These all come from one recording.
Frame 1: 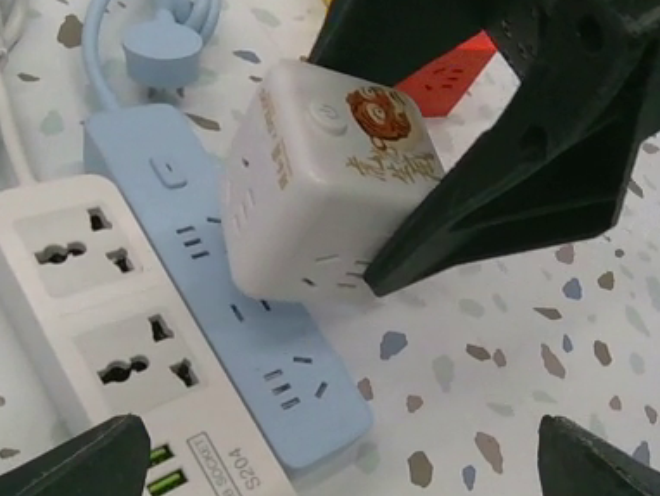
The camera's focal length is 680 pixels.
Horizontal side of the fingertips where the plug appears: left
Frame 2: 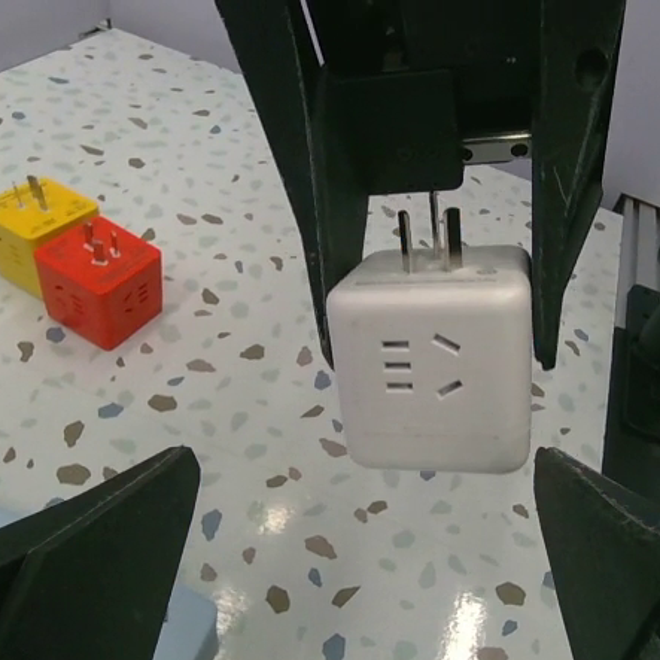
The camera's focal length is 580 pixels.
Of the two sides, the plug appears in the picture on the right.
